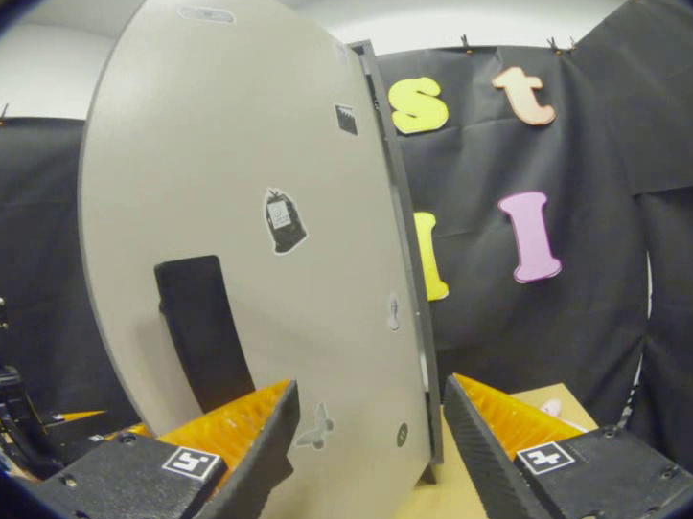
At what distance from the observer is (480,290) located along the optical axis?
3.041 feet

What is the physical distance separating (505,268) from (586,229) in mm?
349

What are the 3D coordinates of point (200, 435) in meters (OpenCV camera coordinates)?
(-0.056, 0.075, 0.089)

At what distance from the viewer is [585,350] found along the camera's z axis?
0.80 m

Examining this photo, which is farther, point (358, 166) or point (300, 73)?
point (358, 166)

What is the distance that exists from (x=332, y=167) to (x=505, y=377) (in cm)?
97.5

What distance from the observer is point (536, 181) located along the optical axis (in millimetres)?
896

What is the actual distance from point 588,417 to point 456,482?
1.272ft

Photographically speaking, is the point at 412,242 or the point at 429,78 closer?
the point at 412,242

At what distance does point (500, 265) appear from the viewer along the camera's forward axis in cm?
91.5

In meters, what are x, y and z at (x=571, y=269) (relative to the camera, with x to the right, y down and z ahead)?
(0.749, 0.035, 0.831)

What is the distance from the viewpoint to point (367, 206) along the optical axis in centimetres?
36.8

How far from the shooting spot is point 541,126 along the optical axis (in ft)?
2.92

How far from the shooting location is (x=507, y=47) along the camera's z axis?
2.969ft

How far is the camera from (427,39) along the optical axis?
101.9 centimetres

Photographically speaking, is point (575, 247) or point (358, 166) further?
point (575, 247)

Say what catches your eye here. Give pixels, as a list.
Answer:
- dark handle (201,328)

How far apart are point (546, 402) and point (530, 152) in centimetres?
94.1
